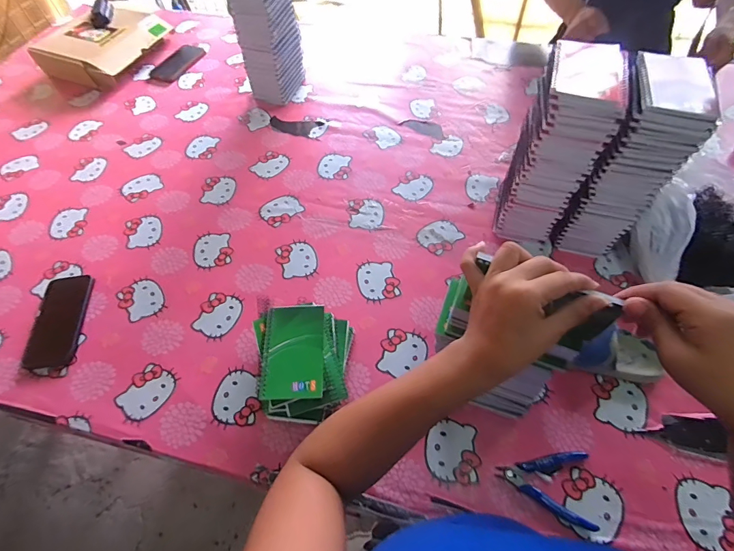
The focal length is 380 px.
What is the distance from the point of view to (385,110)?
0.938 meters

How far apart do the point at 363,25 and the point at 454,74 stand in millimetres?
964

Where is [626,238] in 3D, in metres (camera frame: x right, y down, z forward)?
(0.454, -0.065, 0.663)

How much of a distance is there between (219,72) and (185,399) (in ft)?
2.970

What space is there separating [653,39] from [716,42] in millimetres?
256

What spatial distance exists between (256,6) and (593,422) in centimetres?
98.0

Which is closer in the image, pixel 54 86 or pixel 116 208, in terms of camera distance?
pixel 116 208

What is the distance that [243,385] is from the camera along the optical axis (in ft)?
1.915

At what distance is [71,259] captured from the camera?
0.722 meters

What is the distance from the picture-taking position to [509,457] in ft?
1.694

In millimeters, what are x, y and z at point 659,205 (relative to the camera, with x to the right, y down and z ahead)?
(471, -112, 608)

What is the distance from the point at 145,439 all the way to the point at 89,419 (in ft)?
0.327

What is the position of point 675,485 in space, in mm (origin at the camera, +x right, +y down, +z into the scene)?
(400, 271, 492)

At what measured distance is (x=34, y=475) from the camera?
1340 mm

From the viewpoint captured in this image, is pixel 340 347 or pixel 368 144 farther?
pixel 368 144

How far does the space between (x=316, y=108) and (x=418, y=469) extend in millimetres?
834

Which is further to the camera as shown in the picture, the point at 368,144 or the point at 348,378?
the point at 368,144

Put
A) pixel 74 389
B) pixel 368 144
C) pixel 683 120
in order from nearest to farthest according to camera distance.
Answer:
pixel 683 120, pixel 74 389, pixel 368 144

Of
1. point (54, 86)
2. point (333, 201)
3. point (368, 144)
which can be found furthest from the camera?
point (54, 86)

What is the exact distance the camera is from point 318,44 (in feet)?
5.990

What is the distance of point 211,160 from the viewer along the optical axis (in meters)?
0.866

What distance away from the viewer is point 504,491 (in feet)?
1.616

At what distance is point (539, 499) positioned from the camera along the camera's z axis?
1.593 feet
